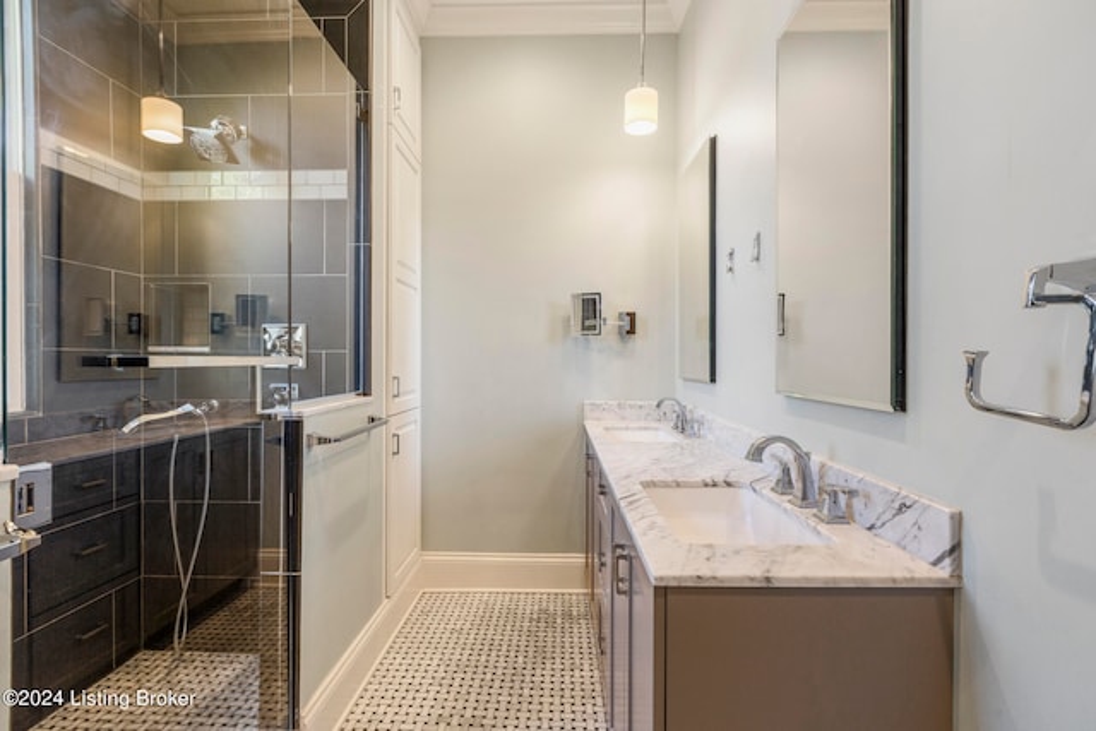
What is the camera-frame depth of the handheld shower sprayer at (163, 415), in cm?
158.5
